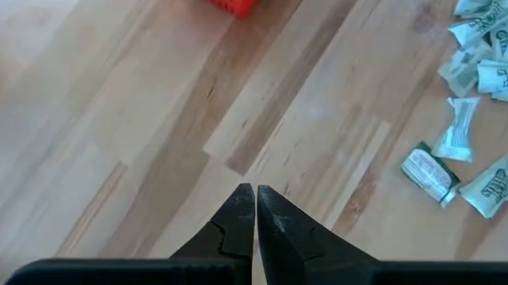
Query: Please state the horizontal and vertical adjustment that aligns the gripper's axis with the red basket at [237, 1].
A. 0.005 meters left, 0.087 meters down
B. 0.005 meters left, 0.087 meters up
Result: B. 0.005 meters left, 0.087 meters up
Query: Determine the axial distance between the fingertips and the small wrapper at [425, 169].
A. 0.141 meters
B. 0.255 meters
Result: A. 0.141 meters
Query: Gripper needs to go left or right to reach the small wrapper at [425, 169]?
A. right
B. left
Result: A. right
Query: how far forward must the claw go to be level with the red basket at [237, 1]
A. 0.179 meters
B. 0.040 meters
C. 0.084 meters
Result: A. 0.179 meters
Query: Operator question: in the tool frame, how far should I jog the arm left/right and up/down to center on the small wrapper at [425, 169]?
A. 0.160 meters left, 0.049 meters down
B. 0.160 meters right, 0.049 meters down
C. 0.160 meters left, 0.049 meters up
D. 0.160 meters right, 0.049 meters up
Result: B. 0.160 meters right, 0.049 meters down
